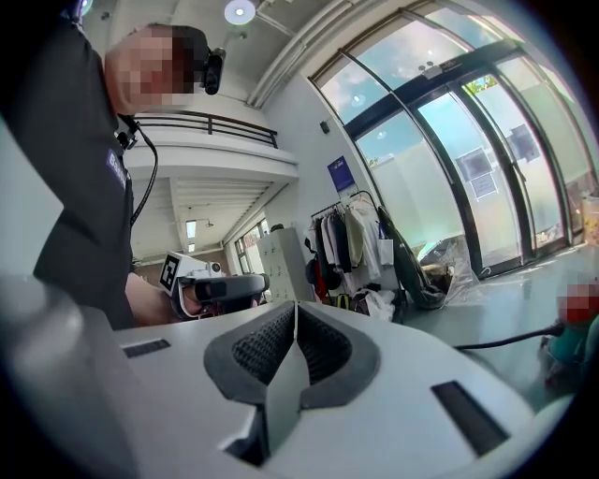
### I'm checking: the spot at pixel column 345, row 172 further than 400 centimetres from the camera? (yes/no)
No.

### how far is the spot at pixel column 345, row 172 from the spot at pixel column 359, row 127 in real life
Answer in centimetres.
78.1 centimetres.

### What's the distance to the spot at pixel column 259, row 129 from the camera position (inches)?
94.8 inches.

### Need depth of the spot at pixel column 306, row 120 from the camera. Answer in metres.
2.116 metres.

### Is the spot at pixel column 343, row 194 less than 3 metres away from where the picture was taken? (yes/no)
Yes.

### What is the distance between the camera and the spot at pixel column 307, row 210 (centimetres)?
243.8 centimetres.

